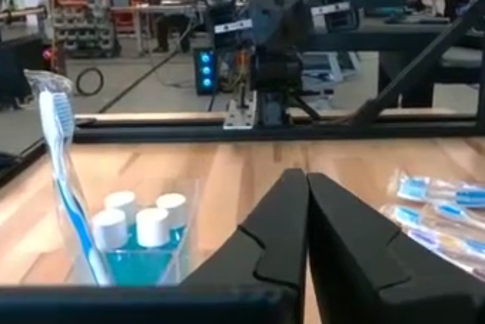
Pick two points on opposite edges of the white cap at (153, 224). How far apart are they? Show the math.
Actual size ≈ 2.8 cm
Endpoints: (153, 208), (153, 247)
Size in pixels = 247 − 208 = 39 px
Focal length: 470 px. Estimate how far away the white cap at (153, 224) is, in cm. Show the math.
Distance = focal length × actual size / size in pixels = 470 × 2.8 / 39 = 33.7 cm
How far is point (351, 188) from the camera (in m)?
0.604
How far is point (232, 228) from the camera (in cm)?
51.9
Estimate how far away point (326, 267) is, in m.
0.082
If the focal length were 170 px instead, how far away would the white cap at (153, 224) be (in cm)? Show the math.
Distance = focal length × actual size / size in pixels = 170 × 2.8 / 39 = 12.2 cm
